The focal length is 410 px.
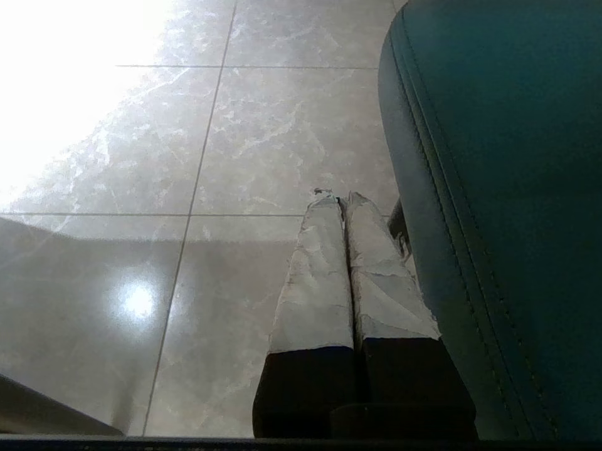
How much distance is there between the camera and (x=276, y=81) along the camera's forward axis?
1244 millimetres

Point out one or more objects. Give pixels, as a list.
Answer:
- stool [528, 220]

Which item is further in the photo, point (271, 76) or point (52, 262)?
point (271, 76)

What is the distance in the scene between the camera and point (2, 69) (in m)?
1.240

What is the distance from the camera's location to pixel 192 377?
702 mm

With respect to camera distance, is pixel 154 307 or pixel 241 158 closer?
pixel 154 307

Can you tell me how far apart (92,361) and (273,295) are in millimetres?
341

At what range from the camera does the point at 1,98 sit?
1.159 meters

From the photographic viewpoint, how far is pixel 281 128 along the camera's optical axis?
43.68 inches

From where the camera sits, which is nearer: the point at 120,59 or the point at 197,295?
the point at 197,295

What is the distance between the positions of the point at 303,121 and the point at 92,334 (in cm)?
73.2

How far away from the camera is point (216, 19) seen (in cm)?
144.9

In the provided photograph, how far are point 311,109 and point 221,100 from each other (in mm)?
259

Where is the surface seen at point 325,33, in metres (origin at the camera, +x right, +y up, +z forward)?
(0.086, 0.668, 1.423)

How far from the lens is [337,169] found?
1020 mm

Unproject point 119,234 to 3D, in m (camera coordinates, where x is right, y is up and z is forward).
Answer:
(-0.392, -0.020, 0.882)

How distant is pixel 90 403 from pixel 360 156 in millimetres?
787

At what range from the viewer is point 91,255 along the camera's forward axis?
0.847m
